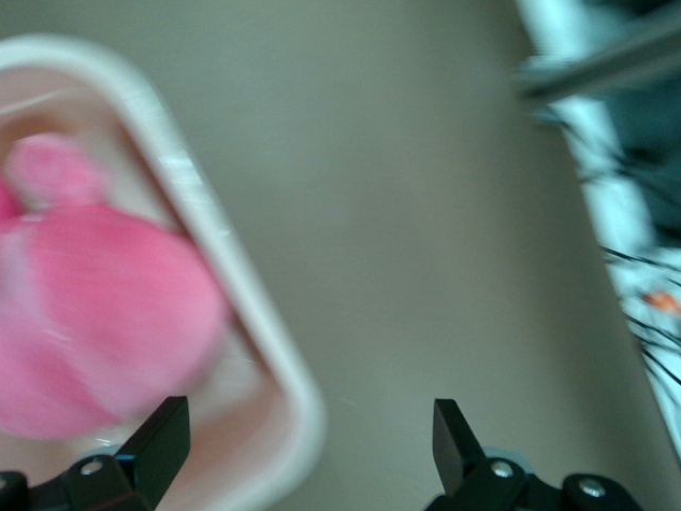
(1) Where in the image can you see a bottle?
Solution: I don't see a bottle.
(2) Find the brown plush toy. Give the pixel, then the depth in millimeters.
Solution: I can't spot any brown plush toy.
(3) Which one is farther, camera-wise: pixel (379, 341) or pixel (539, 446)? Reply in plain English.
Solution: Pixel (539, 446) is more distant.
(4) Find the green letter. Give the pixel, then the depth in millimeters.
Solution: I can't tell, because I don't see any green letter.
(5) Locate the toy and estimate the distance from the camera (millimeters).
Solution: (93, 320), 260 millimeters
